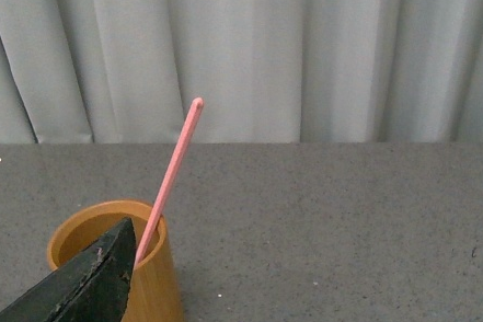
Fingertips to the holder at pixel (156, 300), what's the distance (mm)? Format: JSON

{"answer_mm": 250}

